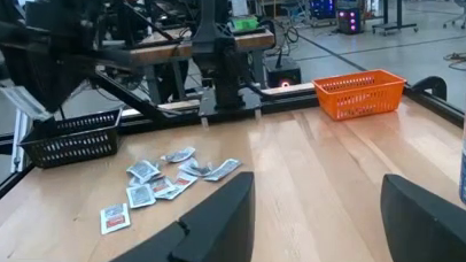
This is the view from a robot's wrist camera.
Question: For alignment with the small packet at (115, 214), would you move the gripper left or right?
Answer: left

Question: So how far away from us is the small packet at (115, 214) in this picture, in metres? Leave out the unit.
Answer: 0.459

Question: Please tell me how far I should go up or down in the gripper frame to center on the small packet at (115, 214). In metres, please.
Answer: 0.196 down

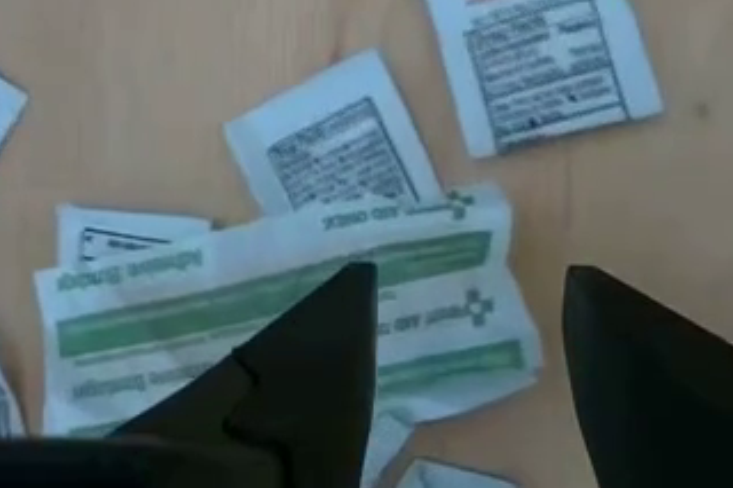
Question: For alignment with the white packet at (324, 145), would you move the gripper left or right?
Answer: left

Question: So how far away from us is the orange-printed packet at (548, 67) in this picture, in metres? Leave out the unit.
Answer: 0.125

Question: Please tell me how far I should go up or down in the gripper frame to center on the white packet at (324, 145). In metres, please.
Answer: 0.015 up

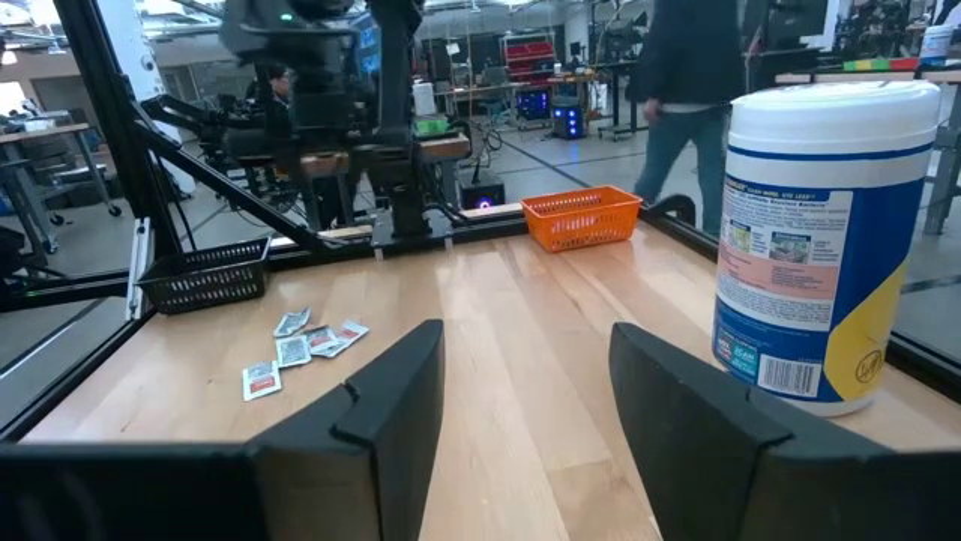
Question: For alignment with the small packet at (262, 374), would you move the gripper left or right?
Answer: left

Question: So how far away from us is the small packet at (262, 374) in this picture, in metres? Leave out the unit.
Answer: 0.459

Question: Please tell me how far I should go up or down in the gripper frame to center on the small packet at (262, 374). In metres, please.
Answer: 0.196 down

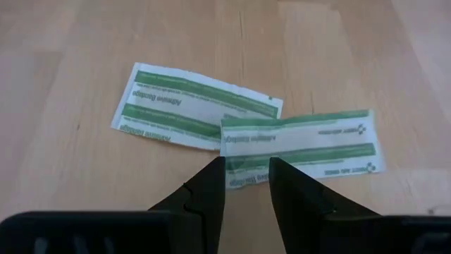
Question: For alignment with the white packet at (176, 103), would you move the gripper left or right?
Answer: left

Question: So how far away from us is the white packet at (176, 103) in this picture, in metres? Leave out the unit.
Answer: 0.124

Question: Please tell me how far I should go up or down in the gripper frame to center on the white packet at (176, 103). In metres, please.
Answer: 0.026 up

